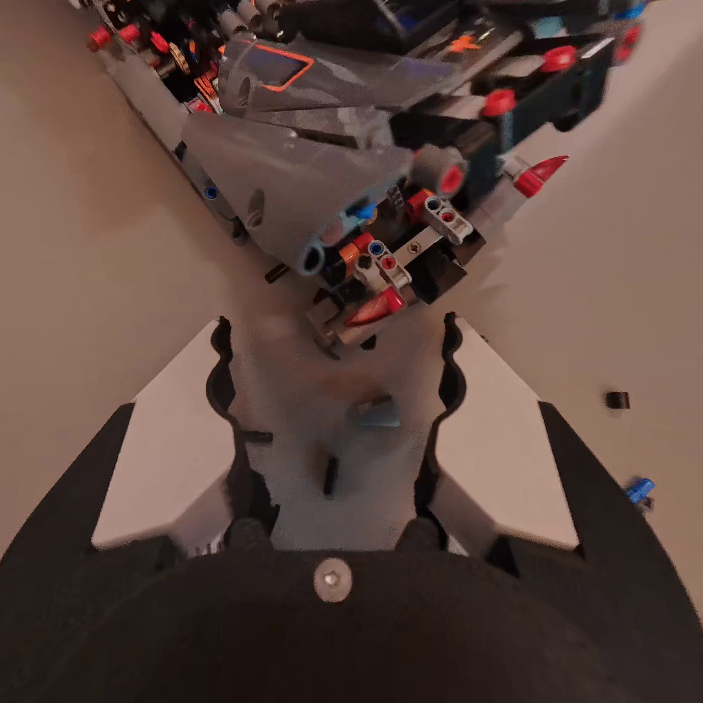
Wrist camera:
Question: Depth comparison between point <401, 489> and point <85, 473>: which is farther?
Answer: point <401, 489>

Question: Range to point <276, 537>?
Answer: ~155mm

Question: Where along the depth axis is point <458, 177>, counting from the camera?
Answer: ~66mm

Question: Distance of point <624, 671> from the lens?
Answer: ~47mm

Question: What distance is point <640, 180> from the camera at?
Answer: ~185mm

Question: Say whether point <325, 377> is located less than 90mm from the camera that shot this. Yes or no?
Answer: no

